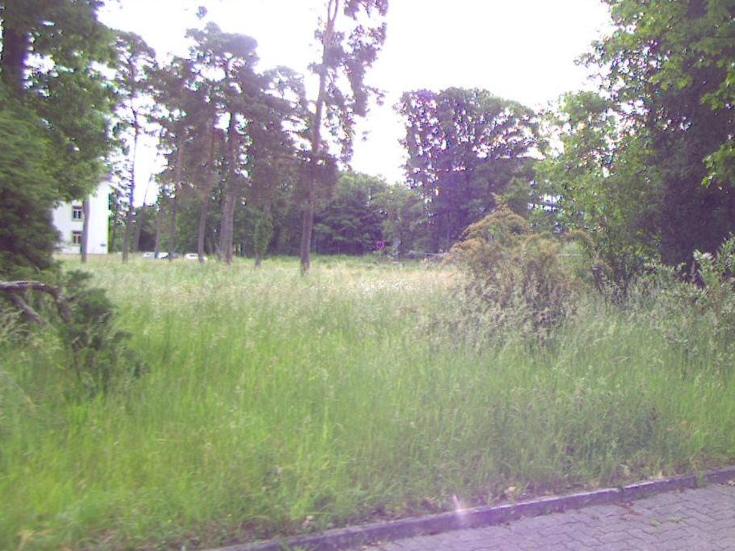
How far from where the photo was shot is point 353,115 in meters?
45.7

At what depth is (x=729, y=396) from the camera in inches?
253

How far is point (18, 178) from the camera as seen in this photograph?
10.3 m

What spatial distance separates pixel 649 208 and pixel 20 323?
1216 centimetres

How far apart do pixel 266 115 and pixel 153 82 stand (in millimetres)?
10351

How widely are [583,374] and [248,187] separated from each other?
59174 millimetres

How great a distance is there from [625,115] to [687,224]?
11.8 metres

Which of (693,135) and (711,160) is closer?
(711,160)

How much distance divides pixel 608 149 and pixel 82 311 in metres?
17.6

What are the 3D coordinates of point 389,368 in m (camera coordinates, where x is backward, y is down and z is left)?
(-5.74, 0.64, -0.17)

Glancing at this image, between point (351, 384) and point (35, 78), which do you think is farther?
point (35, 78)

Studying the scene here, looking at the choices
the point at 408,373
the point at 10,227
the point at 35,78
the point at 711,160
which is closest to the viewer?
the point at 408,373

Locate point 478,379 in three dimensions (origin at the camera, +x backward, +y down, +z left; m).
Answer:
(-5.89, 0.75, -0.85)

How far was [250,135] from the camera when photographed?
6276cm

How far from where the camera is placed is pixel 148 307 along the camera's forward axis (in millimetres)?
10559

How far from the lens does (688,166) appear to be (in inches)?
604

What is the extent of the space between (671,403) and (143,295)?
6540 mm

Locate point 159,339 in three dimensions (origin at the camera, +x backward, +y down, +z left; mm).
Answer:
(-9121, 679, 2272)

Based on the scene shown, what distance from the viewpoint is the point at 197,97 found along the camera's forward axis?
6248 cm

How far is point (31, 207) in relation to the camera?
1077 cm

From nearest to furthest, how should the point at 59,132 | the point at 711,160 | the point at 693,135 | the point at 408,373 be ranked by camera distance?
1. the point at 408,373
2. the point at 711,160
3. the point at 693,135
4. the point at 59,132

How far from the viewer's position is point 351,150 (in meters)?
45.9

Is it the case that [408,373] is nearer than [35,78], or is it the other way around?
[408,373]
